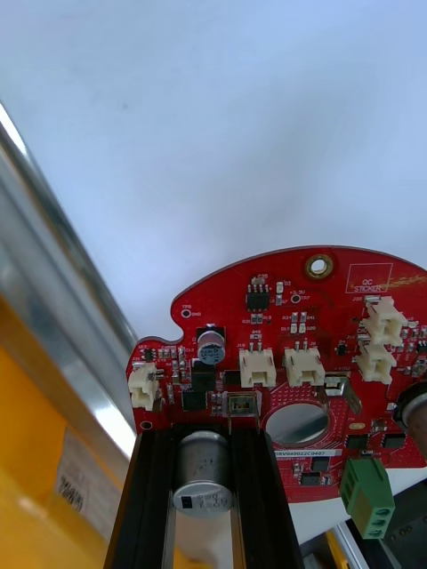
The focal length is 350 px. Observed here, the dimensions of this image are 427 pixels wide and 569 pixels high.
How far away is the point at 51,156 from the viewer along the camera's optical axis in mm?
136

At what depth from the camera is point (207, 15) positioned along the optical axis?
0.13 meters

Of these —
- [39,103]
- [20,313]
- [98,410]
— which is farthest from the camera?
[98,410]

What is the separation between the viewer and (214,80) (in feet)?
0.45

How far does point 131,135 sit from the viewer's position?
0.14m

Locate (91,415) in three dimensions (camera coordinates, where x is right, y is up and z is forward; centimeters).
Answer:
(-5.8, -7.2, 17.8)

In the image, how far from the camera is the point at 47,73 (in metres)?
0.13

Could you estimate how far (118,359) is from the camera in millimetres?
168

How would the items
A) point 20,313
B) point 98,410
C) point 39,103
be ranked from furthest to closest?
point 98,410 > point 20,313 > point 39,103

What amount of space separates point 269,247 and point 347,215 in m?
0.04

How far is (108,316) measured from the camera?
0.16 metres

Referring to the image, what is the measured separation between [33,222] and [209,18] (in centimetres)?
10.4

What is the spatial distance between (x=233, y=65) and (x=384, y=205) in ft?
0.32

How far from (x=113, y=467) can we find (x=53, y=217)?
0.14m

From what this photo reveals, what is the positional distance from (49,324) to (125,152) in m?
0.08

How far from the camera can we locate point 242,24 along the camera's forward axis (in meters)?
0.13

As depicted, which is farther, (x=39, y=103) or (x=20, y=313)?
(x=20, y=313)

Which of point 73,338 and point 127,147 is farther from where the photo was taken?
point 73,338

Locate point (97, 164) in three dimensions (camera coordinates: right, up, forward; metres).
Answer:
(-0.043, 0.045, 0.140)

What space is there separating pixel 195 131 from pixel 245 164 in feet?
0.08

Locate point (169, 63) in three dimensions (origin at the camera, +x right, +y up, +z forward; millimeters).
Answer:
(-14, 81, 133)

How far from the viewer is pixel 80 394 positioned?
17.3cm
